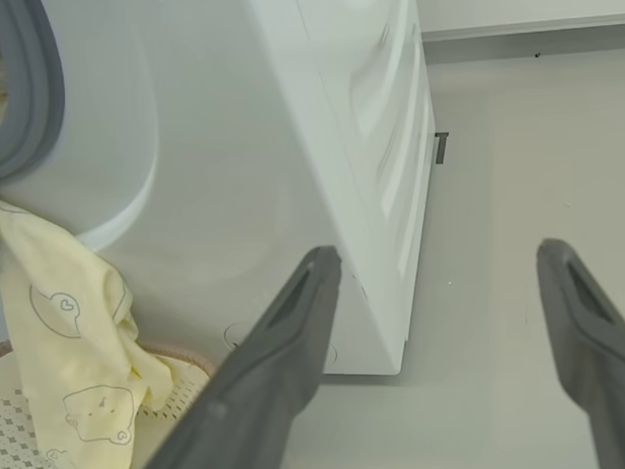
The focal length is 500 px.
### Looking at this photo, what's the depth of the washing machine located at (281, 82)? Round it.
28cm

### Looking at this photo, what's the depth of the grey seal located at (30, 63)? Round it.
34cm

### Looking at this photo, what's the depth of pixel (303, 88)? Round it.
31cm

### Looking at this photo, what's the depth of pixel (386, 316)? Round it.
48cm

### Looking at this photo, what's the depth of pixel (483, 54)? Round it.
92cm

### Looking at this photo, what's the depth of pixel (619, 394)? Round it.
6cm

